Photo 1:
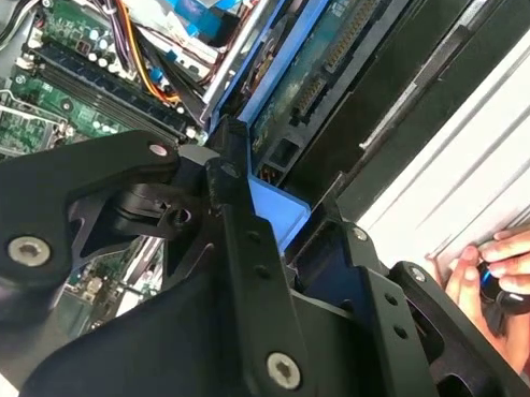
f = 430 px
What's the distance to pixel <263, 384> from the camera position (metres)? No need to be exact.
Approximately 0.06 metres.
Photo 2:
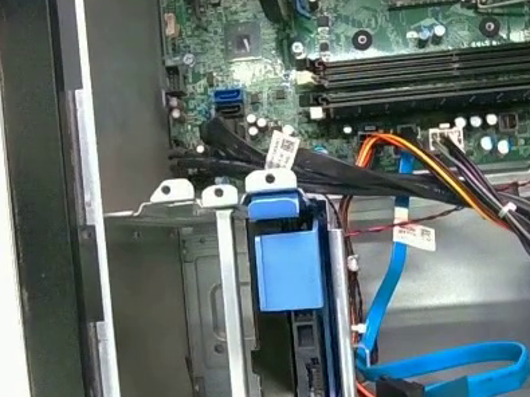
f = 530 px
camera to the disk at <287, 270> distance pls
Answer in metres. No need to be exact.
That's 0.18 metres.
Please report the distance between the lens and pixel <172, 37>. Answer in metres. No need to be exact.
It's about 0.34 metres away.
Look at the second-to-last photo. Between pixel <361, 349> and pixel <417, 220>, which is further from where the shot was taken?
That's pixel <417, 220>.
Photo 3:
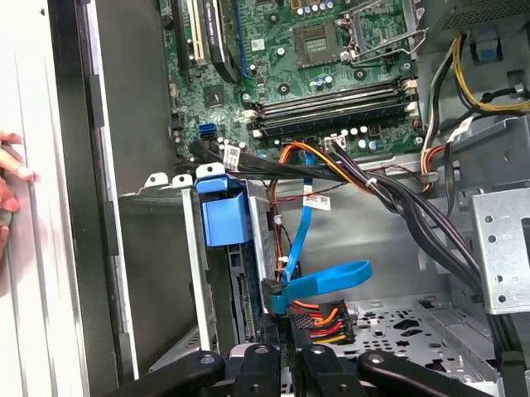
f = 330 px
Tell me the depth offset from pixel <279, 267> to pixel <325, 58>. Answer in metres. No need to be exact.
Pixel <325, 58> sits 0.06 metres further back.
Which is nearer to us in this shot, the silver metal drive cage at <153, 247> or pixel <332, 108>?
The silver metal drive cage at <153, 247> is in front.
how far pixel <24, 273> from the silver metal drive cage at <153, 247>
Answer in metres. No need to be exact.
My estimate is 0.23 metres.
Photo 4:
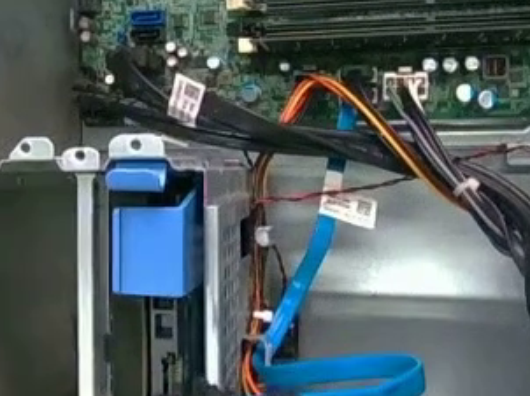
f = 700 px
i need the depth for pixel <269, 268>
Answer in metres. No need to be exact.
I'd say 0.33 metres.
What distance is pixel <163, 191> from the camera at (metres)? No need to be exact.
Roughly 0.21 metres.
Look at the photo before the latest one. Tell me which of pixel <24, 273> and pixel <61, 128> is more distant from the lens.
Pixel <24, 273> is more distant.
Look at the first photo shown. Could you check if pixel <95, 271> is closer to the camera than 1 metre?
yes
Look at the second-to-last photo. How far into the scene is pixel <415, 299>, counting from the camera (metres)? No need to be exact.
Maybe 0.32 metres.
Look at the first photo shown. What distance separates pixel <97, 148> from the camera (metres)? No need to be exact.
Estimated at 0.10 metres.
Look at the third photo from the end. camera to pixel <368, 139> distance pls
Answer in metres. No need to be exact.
0.29 metres from the camera.
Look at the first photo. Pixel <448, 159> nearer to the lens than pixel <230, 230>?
no
